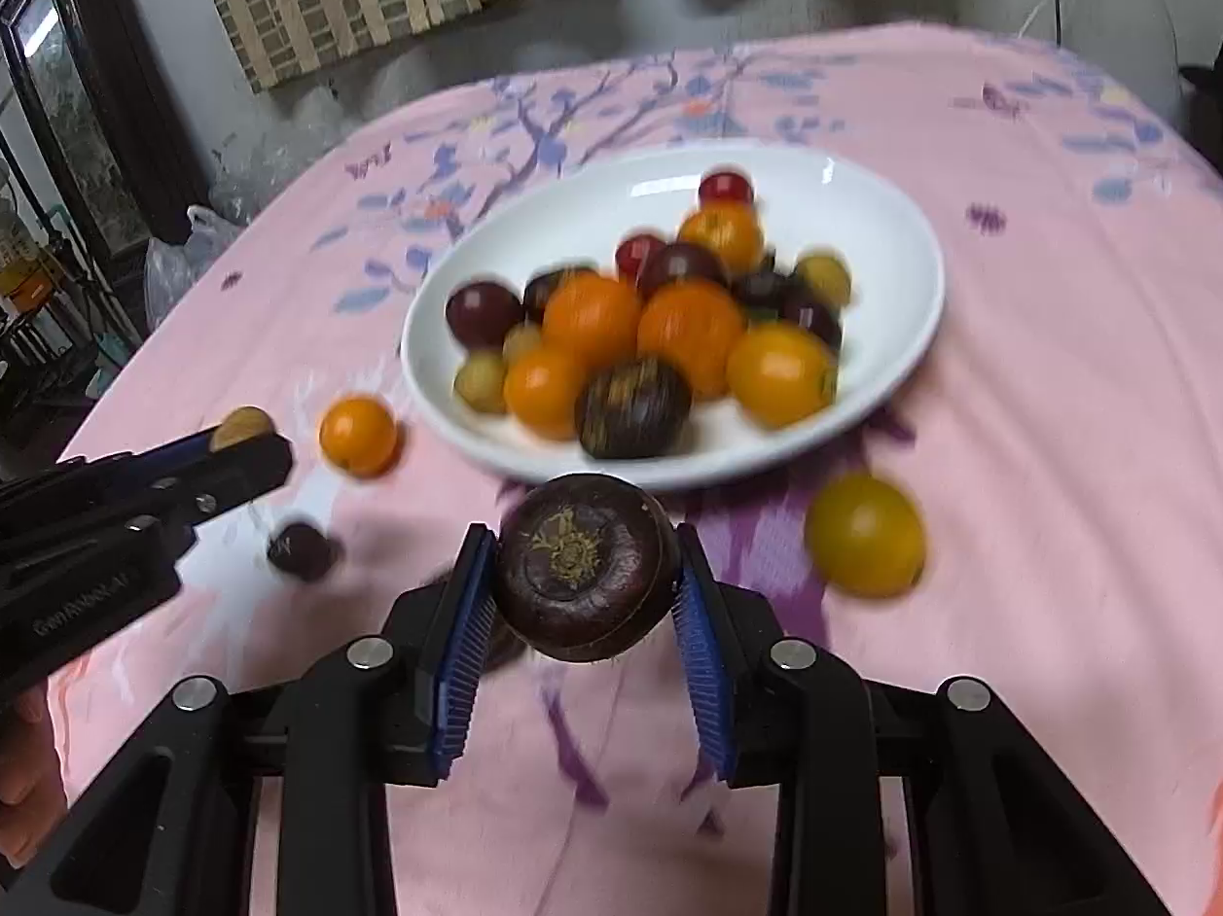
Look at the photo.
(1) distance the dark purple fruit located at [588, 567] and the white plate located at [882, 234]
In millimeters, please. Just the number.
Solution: 241
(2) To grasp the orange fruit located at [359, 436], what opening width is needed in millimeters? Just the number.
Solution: 42
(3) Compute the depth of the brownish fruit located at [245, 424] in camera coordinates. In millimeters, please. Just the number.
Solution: 171
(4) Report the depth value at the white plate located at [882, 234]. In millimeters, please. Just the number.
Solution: 263
